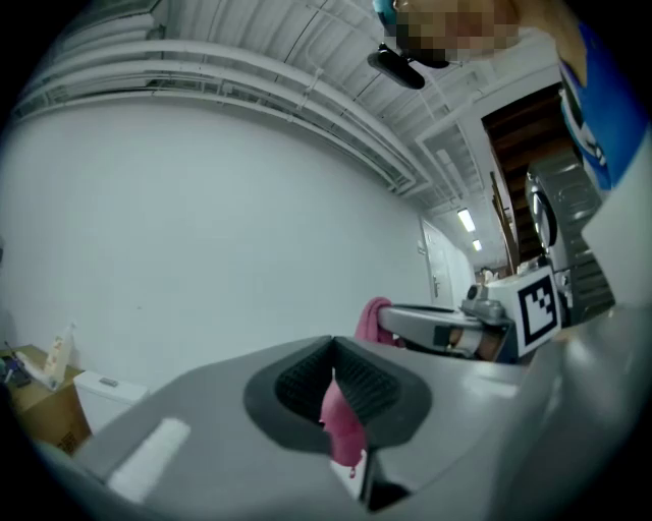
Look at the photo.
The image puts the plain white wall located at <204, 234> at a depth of 0.69 m.
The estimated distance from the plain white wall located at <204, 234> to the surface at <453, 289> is 4.14 m.
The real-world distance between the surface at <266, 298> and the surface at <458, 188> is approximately 3.13 m.
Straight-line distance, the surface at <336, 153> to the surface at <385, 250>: 1.22 m.
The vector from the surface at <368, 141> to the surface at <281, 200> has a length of 1.10 m.
